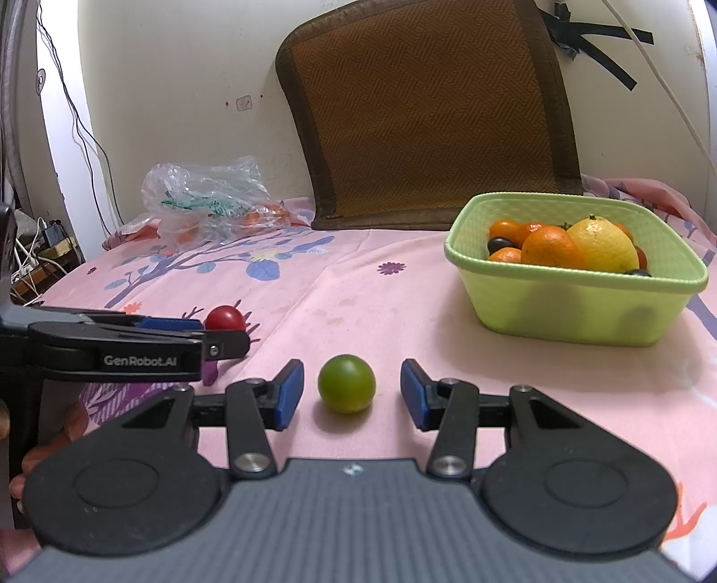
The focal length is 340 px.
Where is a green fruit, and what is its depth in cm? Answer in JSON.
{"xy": [347, 381], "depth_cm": 14.1}
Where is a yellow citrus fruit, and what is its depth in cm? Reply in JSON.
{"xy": [608, 250], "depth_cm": 15.4}
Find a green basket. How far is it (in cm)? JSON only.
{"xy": [519, 300], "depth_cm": 16.5}
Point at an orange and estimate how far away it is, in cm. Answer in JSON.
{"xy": [549, 245], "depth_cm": 15.6}
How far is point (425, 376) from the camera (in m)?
0.113
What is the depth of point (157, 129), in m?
0.589
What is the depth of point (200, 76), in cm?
49.4
